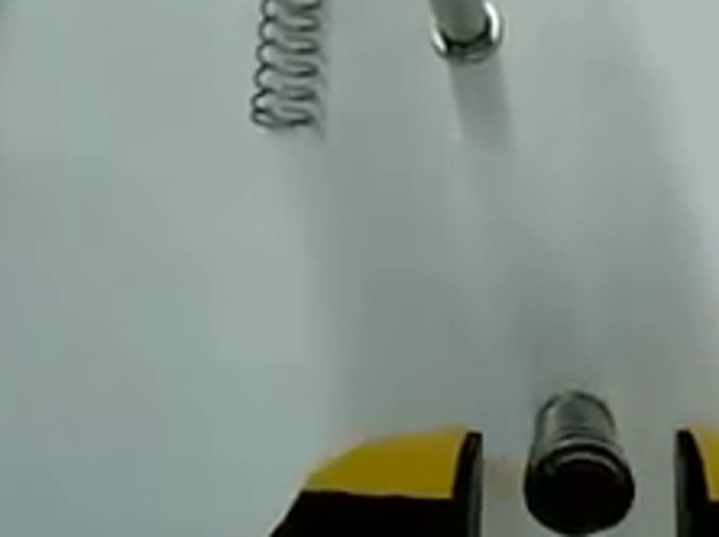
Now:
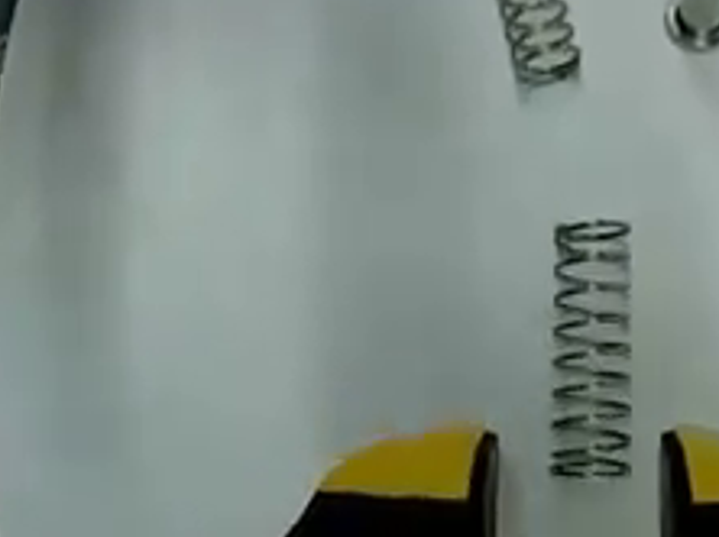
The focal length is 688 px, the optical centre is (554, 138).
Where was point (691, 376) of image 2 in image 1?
[372, 42]
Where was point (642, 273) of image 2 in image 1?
out of view
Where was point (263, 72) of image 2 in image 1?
out of view
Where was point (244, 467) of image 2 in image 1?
[58, 166]
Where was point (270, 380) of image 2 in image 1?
[80, 93]
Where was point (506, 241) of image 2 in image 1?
out of view
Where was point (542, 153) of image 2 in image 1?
out of view
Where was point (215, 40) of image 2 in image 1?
out of view
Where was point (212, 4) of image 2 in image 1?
out of view
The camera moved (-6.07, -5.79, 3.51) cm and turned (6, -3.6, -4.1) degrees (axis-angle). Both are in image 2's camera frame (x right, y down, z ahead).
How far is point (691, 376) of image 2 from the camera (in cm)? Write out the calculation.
Same point in image 1: (372, 42)
Lens distortion: too large to triangulate
Depth ≈ 13.2 cm
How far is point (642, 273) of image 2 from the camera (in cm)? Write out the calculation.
Same point in image 1: out of view, so can't triangulate
Depth ≈ 14.1 cm
